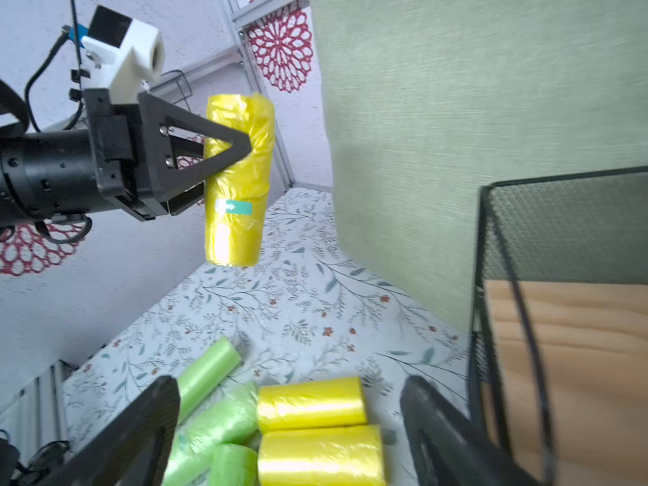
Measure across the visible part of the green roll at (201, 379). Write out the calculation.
Real span ≈ 5.0 cm
Opposite edges: (188, 367), (212, 390)
Span in pixels = √((212 − 188)² + (390 − 367)²) = 33 px
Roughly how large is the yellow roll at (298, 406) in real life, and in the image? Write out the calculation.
Real span ≈ 13.0 cm
Opposite edges: (258, 411), (364, 399)
Span in pixels = √((364 − 258)² + (411 − 399)²) = 107 px
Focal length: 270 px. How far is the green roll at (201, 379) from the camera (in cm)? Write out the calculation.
Depth = focal length × real span ÷ span in pixels = 270 × 5.0 ÷ 33 = 40.9 cm
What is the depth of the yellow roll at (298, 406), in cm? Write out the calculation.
Depth = focal length × real span ÷ span in pixels = 270 × 13.0 ÷ 107 = 32.8 cm
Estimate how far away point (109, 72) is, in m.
0.200
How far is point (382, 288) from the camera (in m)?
0.465
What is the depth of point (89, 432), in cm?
44.4
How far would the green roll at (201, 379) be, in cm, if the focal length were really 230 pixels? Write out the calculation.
Depth = focal length × real span ÷ span in pixels = 230 × 5.0 ÷ 33 = 34.8 cm
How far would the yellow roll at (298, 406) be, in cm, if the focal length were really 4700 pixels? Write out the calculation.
Depth = focal length × real span ÷ span in pixels = 4700 × 13.0 ÷ 107 = 571.0 cm
